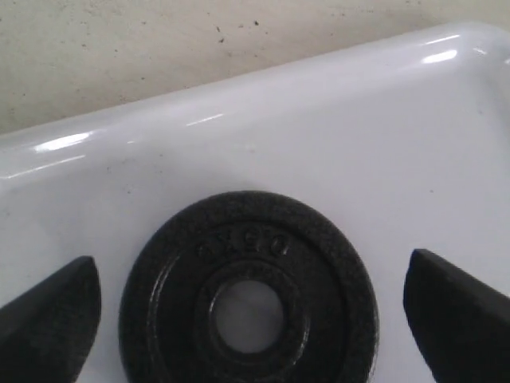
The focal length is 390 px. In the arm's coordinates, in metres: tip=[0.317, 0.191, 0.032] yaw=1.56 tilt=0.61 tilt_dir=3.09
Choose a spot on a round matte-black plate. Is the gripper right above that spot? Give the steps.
Round matte-black plate: pixel (323, 271)
Where the gripper would land: (255, 283)
Error right in the image ≈ 0.024 m
Error up in the image ≈ 0.004 m
Image right, in the arm's axes = (cos(yaw), sin(yaw)) = (cos(1.56), sin(1.56)) = (0.011, 1.000)
Image up, in the arm's axes = (-sin(yaw), cos(yaw)) = (-1.000, 0.011)
Move = error right · image right + error up · image up = 0.024 · (0.011, 1.000) + 0.004 · (-1.000, 0.011) = (-0.004, 0.024) m
Target = tip + move = (0.317, 0.191) + (-0.004, 0.024) = (0.313, 0.215) m
Distance to move = √((-0.004)² + 0.024²) = 0.024 m
Lined up (within 0.02 m)? 0.024 ≥ 0.02, so no
